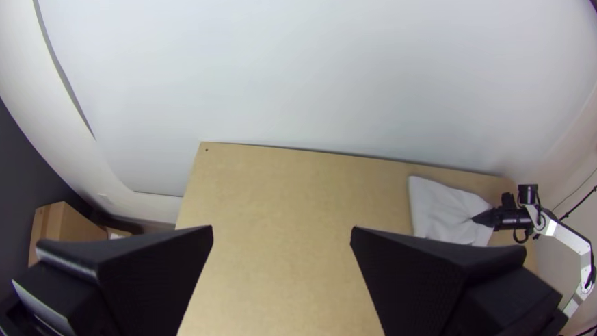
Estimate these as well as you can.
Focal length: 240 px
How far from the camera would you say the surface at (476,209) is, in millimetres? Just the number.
568
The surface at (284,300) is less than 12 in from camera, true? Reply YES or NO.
NO
